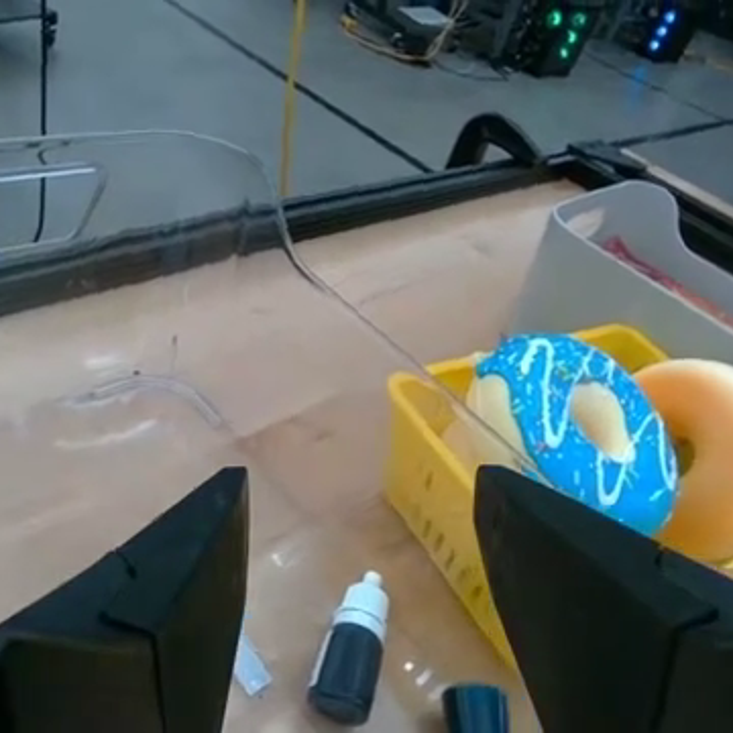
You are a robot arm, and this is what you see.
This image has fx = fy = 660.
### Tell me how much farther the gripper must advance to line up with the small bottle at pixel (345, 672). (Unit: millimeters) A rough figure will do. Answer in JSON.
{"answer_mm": 62}

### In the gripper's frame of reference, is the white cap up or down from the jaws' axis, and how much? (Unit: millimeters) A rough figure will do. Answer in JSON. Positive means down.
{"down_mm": 91}

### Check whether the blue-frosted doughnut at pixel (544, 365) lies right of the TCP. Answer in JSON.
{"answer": true}

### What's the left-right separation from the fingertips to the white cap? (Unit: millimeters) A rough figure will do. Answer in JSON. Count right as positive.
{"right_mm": 11}

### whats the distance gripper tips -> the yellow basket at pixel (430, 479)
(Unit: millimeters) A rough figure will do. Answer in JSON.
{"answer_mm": 129}

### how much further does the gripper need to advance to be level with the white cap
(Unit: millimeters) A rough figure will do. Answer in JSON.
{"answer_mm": 81}

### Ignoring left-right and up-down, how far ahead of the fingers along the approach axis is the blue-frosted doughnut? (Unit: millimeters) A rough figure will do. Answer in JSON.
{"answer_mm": 121}

